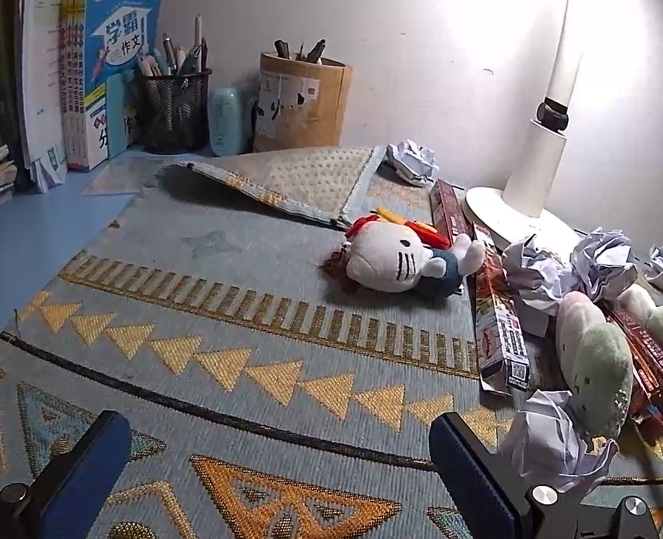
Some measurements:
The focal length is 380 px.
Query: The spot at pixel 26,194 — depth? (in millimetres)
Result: 281 millimetres
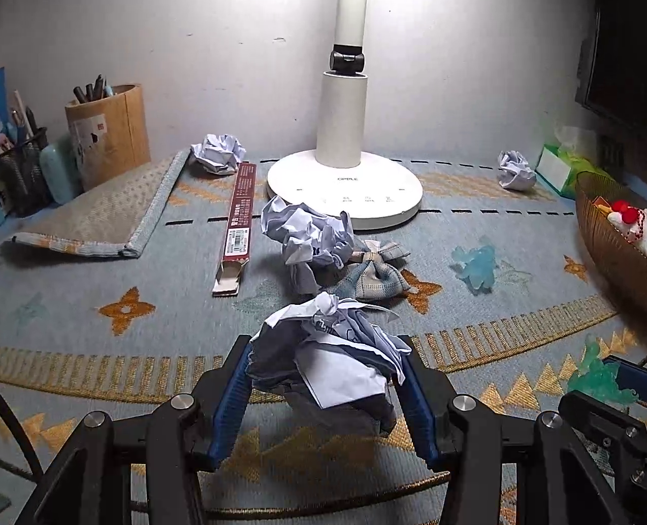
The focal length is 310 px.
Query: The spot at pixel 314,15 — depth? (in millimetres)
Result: 273 millimetres
